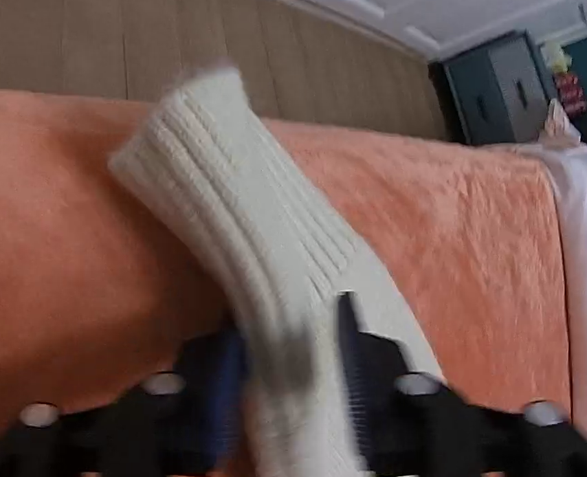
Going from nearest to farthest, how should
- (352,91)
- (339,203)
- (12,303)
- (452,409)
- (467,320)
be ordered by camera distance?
(452,409) → (12,303) → (339,203) → (467,320) → (352,91)

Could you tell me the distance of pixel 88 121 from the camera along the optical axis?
115 mm

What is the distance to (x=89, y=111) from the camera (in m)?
0.116

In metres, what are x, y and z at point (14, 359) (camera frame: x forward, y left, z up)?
(0.089, 0.072, -0.033)

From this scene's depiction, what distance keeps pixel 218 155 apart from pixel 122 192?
1.28 inches

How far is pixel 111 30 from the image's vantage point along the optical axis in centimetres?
56.2

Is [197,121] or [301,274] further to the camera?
[301,274]

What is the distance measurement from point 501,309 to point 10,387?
14.50 inches

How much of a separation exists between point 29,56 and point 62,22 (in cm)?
8.2

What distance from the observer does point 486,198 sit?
0.352 meters

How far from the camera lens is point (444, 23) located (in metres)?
1.109

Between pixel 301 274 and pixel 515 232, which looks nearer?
pixel 301 274

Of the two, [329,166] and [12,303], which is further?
[329,166]

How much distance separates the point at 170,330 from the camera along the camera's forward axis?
0.124 meters

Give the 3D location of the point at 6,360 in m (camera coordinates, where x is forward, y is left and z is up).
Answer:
(0.087, 0.073, -0.033)

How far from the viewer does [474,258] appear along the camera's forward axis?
1.010ft

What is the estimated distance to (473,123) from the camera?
4.416ft

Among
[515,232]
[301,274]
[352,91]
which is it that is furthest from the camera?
[352,91]

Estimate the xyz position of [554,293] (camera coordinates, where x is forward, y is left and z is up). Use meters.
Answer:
(0.552, -0.395, -0.093)

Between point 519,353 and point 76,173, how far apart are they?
0.424 metres

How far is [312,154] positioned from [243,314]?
98 mm

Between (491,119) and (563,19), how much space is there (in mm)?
481

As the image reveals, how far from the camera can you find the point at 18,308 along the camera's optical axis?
3.60 inches
